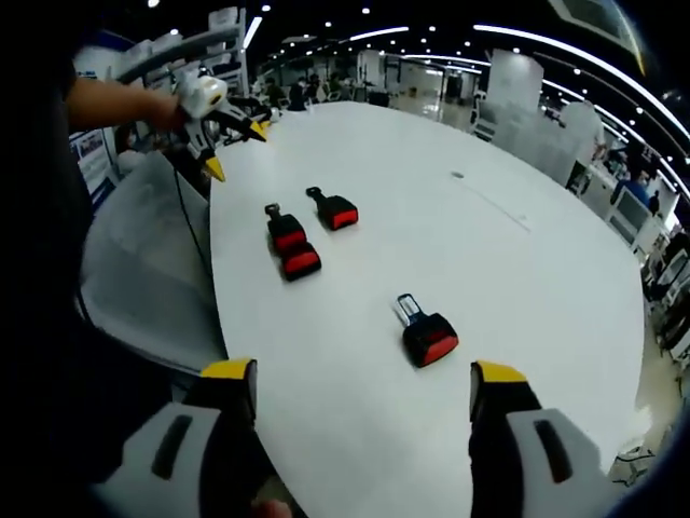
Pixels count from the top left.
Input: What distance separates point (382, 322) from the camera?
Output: In camera coordinates, point (382, 322) has a depth of 0.258 metres.
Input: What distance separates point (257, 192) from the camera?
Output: In camera coordinates, point (257, 192) has a depth of 0.476 metres.
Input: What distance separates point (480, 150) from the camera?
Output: In camera coordinates, point (480, 150) has a depth of 0.742 metres.
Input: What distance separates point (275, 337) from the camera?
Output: In camera coordinates, point (275, 337) has a depth of 0.244 metres.
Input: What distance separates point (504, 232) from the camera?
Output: In camera coordinates, point (504, 232) has a depth of 0.374 metres.
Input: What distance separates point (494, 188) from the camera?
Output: In camera coordinates, point (494, 188) has a depth of 0.503 metres.
